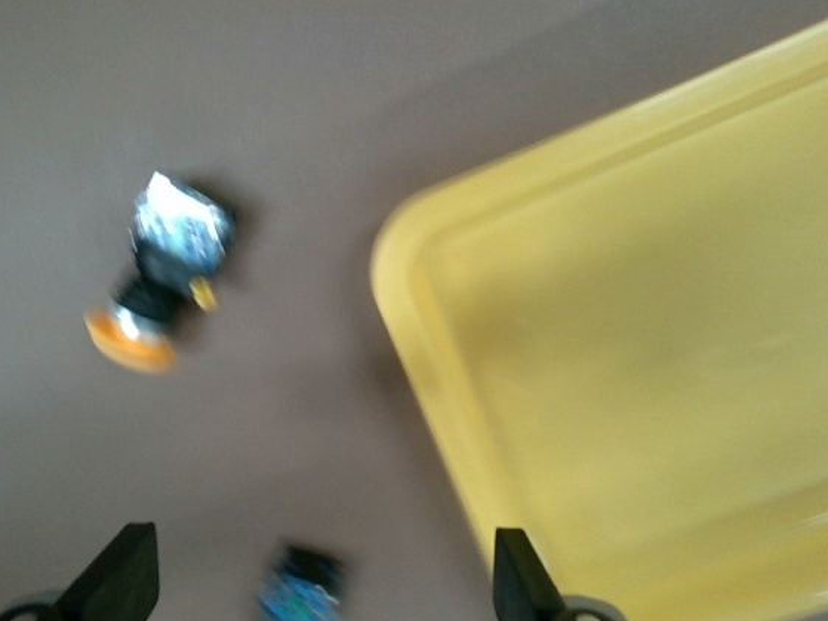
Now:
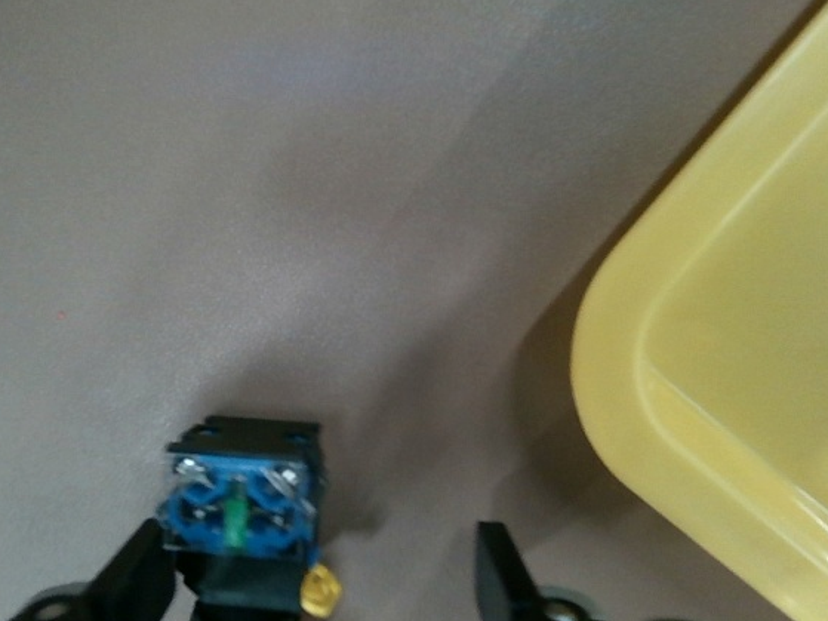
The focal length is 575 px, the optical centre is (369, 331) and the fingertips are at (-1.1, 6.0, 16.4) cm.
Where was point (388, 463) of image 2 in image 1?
[269, 258]
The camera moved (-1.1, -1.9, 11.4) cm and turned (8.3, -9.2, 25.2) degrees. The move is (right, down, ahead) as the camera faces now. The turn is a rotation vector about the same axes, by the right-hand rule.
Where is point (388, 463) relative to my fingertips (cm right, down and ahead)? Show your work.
Match in image 1: (269, 258)
Lens distortion: small
With the camera's turn undone = (269, 258) rotated by (-8.3, 9.2, -25.2) degrees = (357, 368)
Disparity in y = 368 - 463 = -95 px
Pixels from centre = 368 - 331 = 37 px
Depth = (focal length × move down - pixels from centre × move ahead) / disparity = (575 × (-1.9) - 37 × 11.4) / (-95) = (-1092.5 - 421.8) / (-95) = -1514.3 / (-95) = 15.9 cm
Right of the camera = (x - centre x) × depth / focal length = (388 - 369) × 15.9 / 575 = 0.5 cm
Down from the camera = (y - centre y) × depth / focal length = (463 - 331) × 15.9 / 575 = 3.7 cm
Offset = (right, down, depth) - fingertips = (0.5, 3.7, 15.9) - (-1.1, 6.0, 16.4) = (1.6, -2.3, -0.5) cm
Is that point where the fingertips would close? no
